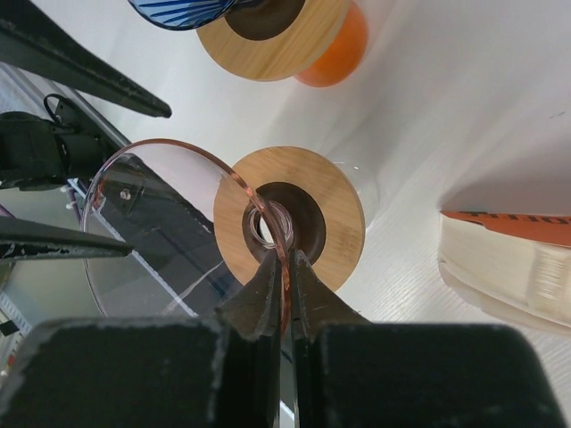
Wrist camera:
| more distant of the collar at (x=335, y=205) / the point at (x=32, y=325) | The point at (x=32, y=325). |
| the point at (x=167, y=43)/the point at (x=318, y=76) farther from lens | The point at (x=167, y=43). |
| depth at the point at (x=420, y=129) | 340 mm. |
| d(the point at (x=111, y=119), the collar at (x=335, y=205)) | 410 mm. |
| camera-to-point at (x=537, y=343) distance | 336 mm. |
